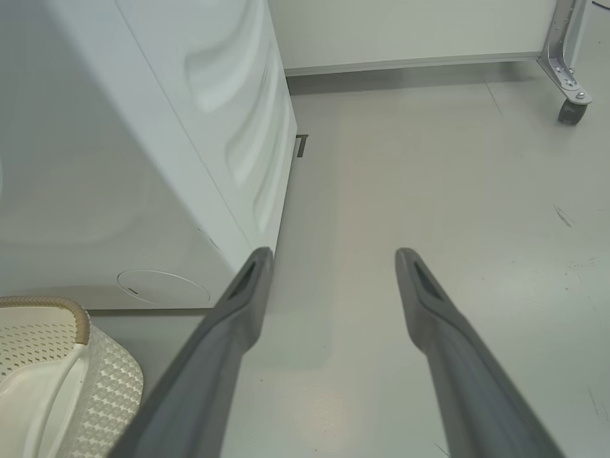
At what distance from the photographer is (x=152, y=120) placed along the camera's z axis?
245mm

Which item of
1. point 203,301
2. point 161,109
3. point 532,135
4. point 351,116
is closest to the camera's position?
point 161,109

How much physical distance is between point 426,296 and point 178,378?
0.068 metres

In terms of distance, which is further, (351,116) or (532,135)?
(351,116)

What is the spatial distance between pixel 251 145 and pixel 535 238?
44.4 centimetres

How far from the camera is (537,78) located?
754 mm

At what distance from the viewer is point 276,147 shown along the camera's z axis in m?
0.581

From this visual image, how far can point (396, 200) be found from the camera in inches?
22.24

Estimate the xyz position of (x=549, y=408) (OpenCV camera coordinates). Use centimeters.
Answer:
(26.4, 19.3, 30.2)

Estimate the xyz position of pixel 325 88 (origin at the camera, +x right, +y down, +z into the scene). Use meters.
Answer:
(0.056, -0.394, 0.906)

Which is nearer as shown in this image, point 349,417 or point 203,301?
point 349,417

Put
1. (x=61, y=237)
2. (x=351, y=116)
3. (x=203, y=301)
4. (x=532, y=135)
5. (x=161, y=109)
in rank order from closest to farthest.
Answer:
(x=161, y=109), (x=61, y=237), (x=203, y=301), (x=532, y=135), (x=351, y=116)

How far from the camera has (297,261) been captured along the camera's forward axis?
0.511m

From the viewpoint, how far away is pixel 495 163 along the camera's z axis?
0.580 metres

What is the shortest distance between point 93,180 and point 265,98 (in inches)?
13.52

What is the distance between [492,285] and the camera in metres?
0.414

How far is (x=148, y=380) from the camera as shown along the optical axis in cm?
41.6

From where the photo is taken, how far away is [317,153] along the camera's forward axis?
709 mm

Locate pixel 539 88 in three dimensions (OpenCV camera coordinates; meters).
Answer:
(0.558, -0.335, 0.724)

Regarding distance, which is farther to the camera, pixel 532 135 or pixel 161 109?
pixel 532 135

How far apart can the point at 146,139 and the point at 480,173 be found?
0.552m

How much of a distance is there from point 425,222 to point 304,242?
8.10 inches

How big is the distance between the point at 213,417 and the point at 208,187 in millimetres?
281
